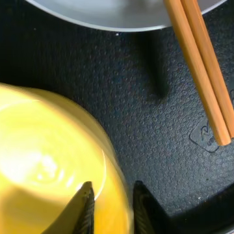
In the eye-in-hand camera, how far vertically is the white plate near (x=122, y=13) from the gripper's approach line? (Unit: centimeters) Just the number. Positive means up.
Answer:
7.3
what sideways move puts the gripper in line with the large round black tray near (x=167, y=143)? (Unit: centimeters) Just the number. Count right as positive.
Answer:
3.9
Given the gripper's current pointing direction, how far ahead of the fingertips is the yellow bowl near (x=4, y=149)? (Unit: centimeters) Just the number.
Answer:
3.5
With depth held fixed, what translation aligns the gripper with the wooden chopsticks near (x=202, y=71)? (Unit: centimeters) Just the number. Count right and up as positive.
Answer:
[4.5, 4.6]
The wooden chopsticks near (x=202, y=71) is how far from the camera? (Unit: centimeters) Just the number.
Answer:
10.6
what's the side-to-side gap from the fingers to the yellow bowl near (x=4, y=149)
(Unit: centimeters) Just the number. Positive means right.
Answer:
-6.7
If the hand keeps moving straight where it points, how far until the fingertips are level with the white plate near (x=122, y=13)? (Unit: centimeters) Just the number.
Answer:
6.6
